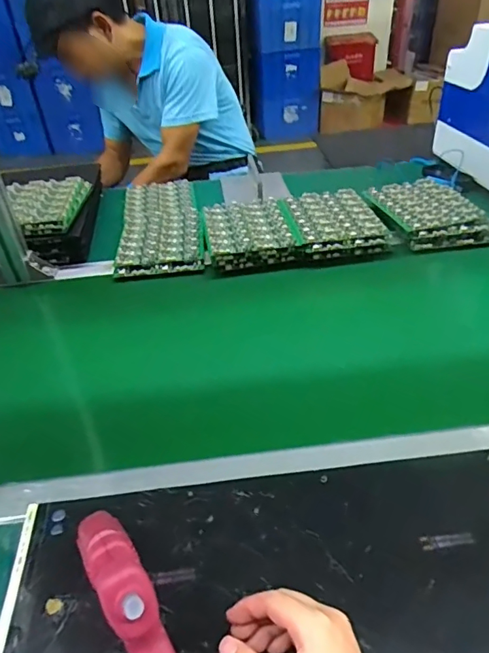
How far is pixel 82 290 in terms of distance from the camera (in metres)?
0.82

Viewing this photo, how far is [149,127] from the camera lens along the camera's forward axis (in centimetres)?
132.0

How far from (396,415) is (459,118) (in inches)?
26.46

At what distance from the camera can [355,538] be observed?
17.58 inches

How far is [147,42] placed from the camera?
1.18 metres

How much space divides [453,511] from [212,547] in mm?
231

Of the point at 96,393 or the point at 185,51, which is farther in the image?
the point at 185,51

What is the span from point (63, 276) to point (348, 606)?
2.150 ft

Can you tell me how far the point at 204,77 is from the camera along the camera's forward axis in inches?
46.50

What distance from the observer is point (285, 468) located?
19.75 inches

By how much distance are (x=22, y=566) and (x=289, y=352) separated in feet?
2.38

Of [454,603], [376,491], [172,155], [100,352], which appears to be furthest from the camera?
[172,155]

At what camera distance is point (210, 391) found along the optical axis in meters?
1.00

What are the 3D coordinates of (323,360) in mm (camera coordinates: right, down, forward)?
(183, 77, 1111)

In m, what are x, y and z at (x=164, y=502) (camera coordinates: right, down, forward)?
(-0.079, 0.174, 0.479)

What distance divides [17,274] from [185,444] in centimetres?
45.7

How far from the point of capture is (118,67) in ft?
3.91

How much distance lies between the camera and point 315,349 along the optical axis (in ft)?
3.60

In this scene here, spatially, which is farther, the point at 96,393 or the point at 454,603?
the point at 96,393

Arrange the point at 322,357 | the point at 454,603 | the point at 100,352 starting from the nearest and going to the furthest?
the point at 454,603, the point at 100,352, the point at 322,357

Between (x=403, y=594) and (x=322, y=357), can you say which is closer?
(x=403, y=594)

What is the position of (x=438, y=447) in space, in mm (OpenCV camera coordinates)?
(203, 127, 505)

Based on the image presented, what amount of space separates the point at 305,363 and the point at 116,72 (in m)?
0.86
